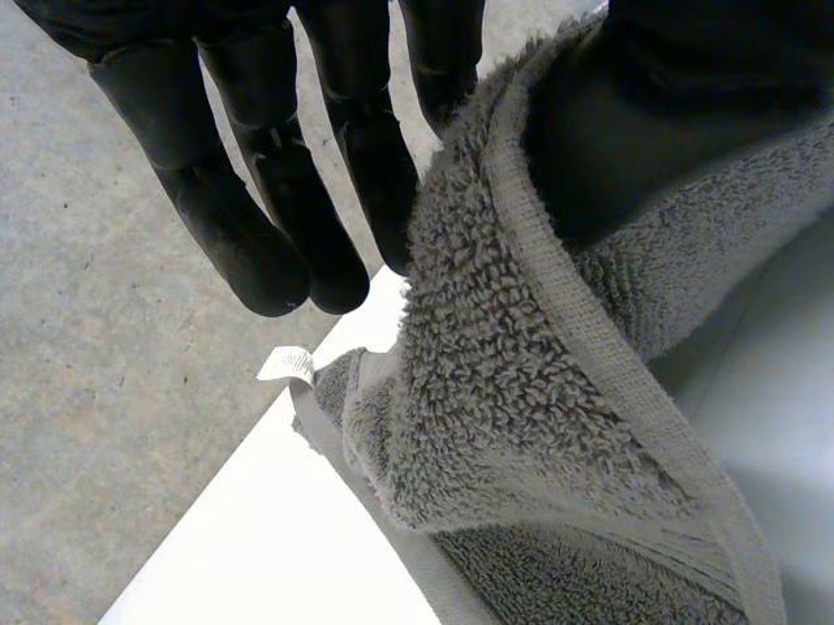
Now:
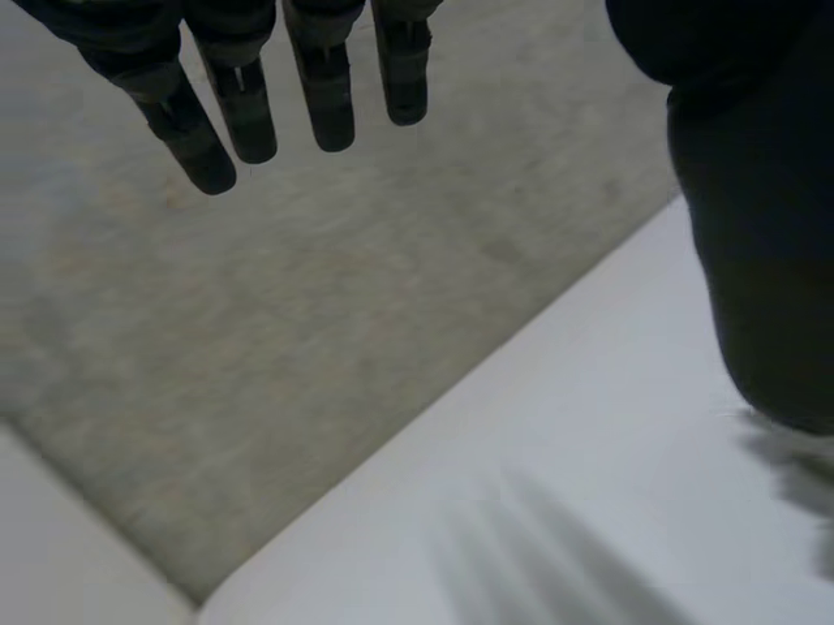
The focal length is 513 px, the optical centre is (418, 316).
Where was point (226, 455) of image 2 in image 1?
[31, 520]
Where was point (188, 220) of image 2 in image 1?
out of view
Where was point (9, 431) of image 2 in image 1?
out of view
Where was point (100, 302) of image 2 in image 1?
out of view
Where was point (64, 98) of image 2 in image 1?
out of view
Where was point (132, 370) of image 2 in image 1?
out of view
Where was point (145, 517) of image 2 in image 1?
out of view
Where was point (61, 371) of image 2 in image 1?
out of view
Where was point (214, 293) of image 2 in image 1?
out of view
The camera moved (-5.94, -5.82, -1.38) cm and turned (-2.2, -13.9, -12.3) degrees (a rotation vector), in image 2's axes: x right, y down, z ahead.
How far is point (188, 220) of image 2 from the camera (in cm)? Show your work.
Match in image 1: out of view, so can't triangulate
Depth ≈ 61.1 cm
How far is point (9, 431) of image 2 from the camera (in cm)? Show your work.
Match in image 1: out of view, so can't triangulate
Depth ≈ 59.0 cm
